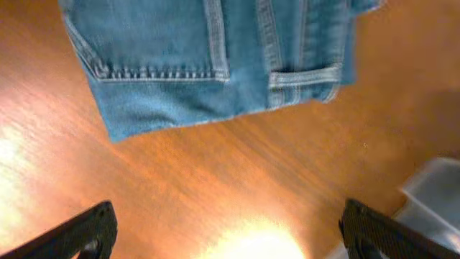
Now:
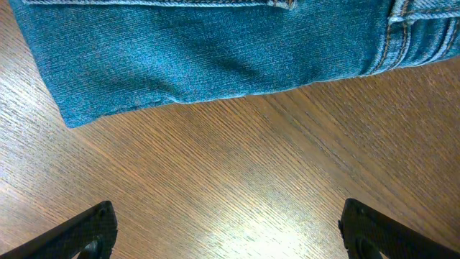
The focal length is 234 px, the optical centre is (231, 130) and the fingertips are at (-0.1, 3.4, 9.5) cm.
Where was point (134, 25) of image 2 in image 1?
[152, 90]
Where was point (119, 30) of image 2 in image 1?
[144, 92]
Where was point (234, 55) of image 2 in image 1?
[201, 102]
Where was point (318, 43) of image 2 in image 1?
[241, 96]
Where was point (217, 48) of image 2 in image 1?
[193, 99]
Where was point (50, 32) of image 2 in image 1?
[109, 94]
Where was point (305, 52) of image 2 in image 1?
[236, 100]
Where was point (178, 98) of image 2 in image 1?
[173, 123]
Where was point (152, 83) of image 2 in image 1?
[160, 117]
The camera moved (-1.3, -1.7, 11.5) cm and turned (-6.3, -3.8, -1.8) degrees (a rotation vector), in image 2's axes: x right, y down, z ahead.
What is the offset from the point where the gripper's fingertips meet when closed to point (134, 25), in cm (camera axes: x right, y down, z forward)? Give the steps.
Match in image 1: (152, 90)
Lens distortion: small
Corrected for the turn = (152, 90) rotated by (6.3, 3.8, 1.8) degrees = (169, 62)
Disparity in y = 62 - 25 = 37 px
Pixels from centre = 62 - 130 = -68 px
Depth = (focal length * move down - pixels from centre * move ahead) / disparity = (234 * (-1.7) - (-68) * 11.5) / 37 = (-397.8 - (-782)) / 37 = 384.2 / 37 = 10.4 cm
Right of the camera = (x - centre x) * depth / focal length = (134 - 231) * 10.4 / 234 = -4.3 cm
Down from the camera = (y - centre y) * depth / focal length = (25 - 130) * 10.4 / 234 = -4.7 cm
From the fingertips = (right, down, depth) - fingertips = (-4.3, -4.7, 10.4) - (-0.1, 3.4, 9.5) = (-4.2, -8.1, 0.9) cm
Would the fingertips close on that exact spot? no
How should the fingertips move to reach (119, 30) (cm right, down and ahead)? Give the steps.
Match in image 1: (144, 92)
Lens distortion: small
Corrected for the turn = (144, 92) rotated by (6.3, 3.8, 1.8) degrees = (161, 64)
Disparity in x = 161 - 119 = 42 px
Pixels from centre = 161 - 231 = -70 px
Depth = (focal length * move right - pixels from centre * move ahead) / disparity = (234 * (-1.3) - (-70) * 11.5) / 42 = (-304.2 - (-805)) / 42 = 500.8 / 42 = 11.9 cm
Right of the camera = (x - centre x) * depth / focal length = (119 - 231) * 11.9 / 234 = -5.7 cm
Down from the camera = (y - centre y) * depth / focal length = (30 - 130) * 11.9 / 234 = -5.1 cm
From the fingertips = (right, down, depth) - fingertips = (-5.7, -5.1, 11.9) - (-0.1, 3.4, 9.5) = (-5.6, -8.5, 2.4) cm
Would the fingertips close on that exact spot? no
